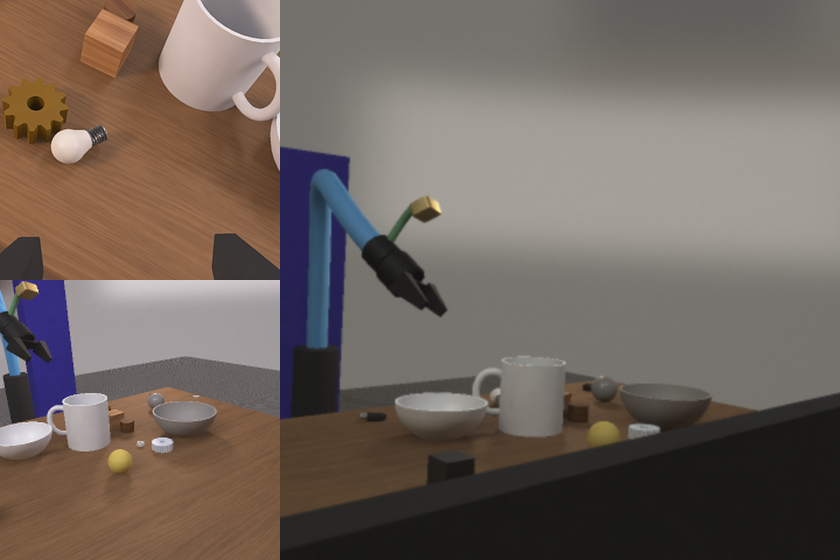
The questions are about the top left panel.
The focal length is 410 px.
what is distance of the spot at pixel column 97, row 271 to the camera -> approx. 27.7 cm
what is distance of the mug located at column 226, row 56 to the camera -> approx. 30.3 cm
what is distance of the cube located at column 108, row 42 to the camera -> approx. 33.0 cm
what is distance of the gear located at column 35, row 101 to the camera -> approx. 31.3 cm
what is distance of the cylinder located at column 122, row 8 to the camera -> approx. 36.6 cm
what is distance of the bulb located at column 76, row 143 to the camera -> approx. 29.2 cm
